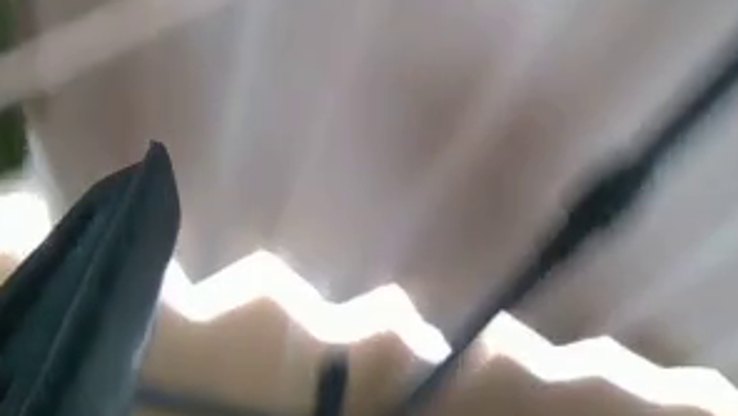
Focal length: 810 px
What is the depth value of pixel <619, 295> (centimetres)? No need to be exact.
114 centimetres

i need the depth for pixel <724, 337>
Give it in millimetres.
1166 millimetres

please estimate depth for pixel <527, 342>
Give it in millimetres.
1236 millimetres

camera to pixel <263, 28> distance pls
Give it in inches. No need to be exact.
27 inches

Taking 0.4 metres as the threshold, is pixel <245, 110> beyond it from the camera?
yes

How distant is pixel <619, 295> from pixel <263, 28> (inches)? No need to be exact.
27 inches

